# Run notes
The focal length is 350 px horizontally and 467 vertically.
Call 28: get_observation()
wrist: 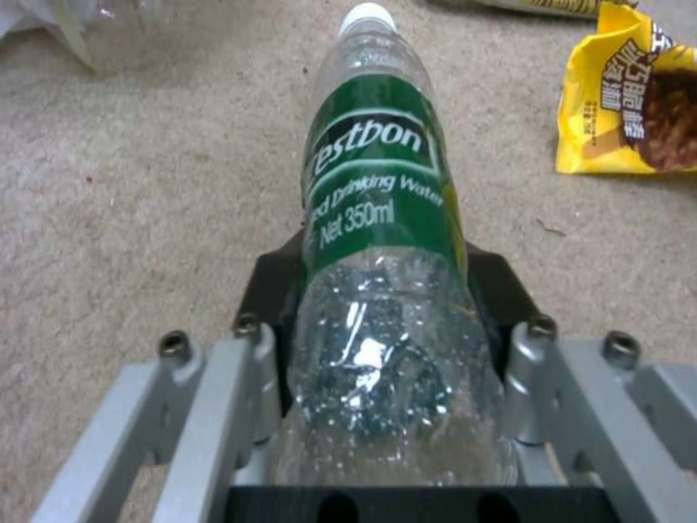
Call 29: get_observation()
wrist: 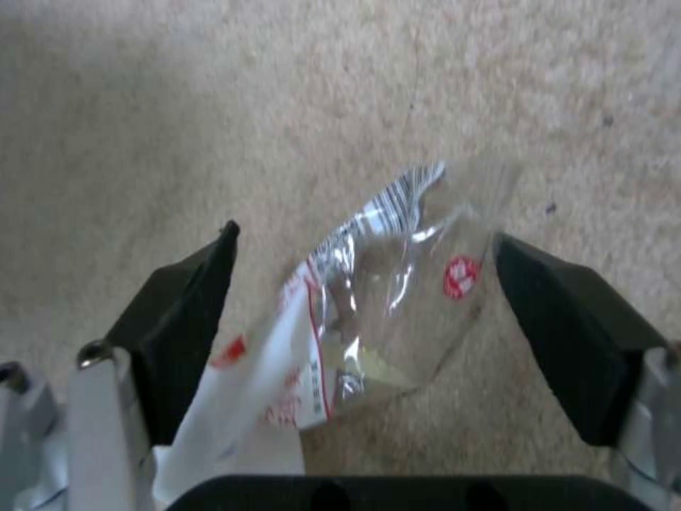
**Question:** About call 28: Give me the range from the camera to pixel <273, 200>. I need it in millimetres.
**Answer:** The depth is 163 millimetres.

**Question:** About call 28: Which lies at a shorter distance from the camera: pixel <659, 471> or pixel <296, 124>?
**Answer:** That's pixel <659, 471>.

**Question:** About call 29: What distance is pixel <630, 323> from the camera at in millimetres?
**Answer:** That's 80 millimetres.

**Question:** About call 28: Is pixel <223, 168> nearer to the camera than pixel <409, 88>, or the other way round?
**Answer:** It looks like pixel <409, 88> is nearer.

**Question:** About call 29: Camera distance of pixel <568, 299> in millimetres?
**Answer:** It's 88 millimetres away.

